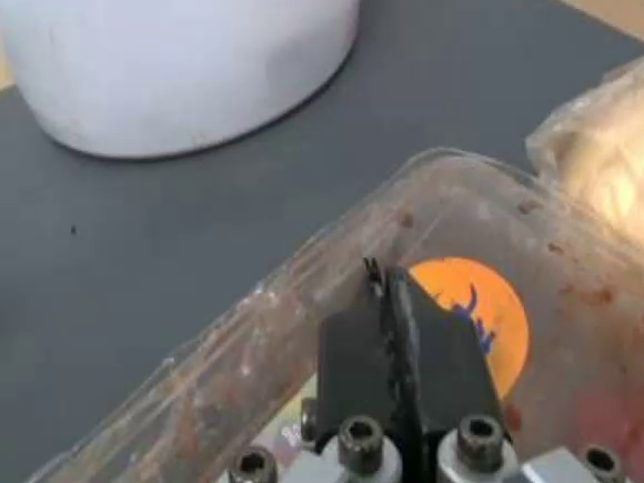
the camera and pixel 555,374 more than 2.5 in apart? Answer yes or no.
Yes.
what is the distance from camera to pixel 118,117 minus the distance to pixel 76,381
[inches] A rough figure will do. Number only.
3
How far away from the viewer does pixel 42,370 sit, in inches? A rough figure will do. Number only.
7
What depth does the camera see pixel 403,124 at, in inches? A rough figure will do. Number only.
10
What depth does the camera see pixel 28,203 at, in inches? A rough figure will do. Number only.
10
